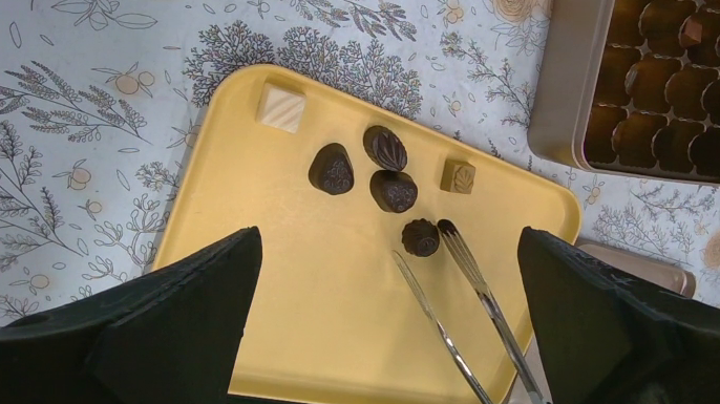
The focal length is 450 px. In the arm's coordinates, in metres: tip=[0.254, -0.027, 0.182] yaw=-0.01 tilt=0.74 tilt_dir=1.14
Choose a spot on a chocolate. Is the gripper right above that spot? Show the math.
Chocolate: at (330, 173)
Going straight down, the gripper lands at: (305, 162)
Gap right in the image ≈ 0.013 m
Gap up in the image ≈ -0.006 m
Image right, in the arm's axes = (cos(yaw), sin(yaw)) = (cos(-0.01), sin(-0.01)) = (1.000, -0.010)
Image up, in the arm's axes = (-sin(yaw), cos(yaw)) = (0.010, 1.000)
Move = gap right × image right + gap up × image up = 0.013 × (1.000, -0.010) + (-0.006) × (0.010, 1.000) = (0.013, -0.006) m
New position = tip + move = (0.254, -0.027) + (0.013, -0.006) = (0.267, -0.033) m
Distance to move = √(0.013² + (-0.006)²) = 0.014 m
Lined up (within 0.02 m)? 0.014 < 0.02, so yes
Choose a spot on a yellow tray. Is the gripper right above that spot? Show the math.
Yellow tray: at (342, 348)
Going straight down, the gripper lands at: (305, 162)
Gap right in the image ≈ 0.023 m
Gap up in the image ≈ -0.147 m
Image right, in the arm's axes = (cos(yaw), sin(yaw)) = (cos(-0.01), sin(-0.01)) = (1.000, -0.010)
Image up, in the arm's axes = (-sin(yaw), cos(yaw)) = (0.010, 1.000)
Move = gap right × image right + gap up × image up = 0.023 × (1.000, -0.010) + (-0.147) × (0.010, 1.000) = (0.022, -0.147) m
New position = tip + move = (0.254, -0.027) + (0.022, -0.147) = (0.276, -0.174) m
Distance to move = √(0.022² + (-0.147)²) = 0.149 m
Lined up (within 0.02 m)? 0.149 ≥ 0.02, so no
